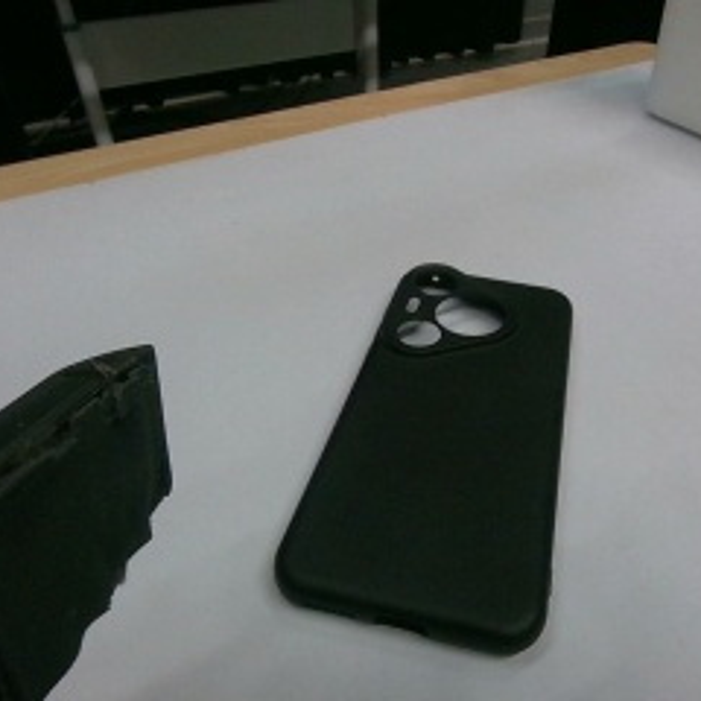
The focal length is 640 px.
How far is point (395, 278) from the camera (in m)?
0.30
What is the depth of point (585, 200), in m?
0.37
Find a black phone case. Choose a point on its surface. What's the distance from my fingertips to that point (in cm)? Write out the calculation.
Where the fingertips would meet: at (471, 393), depth ≈ 11.4 cm
Black phone case: at (416, 547), depth ≈ 18.2 cm
Forward = object depth − fingertip depth = 18.2 − 11.4 = 6.8 cm
Right of the fingertips ≈ -1.0 cm
Down from the fingertips ≈ 4.9 cm
Total distance = √(forward² + right² + down²) = √(6.8² + (-1.0)² + 4.9²) = 8.4 cm
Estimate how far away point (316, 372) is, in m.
0.25
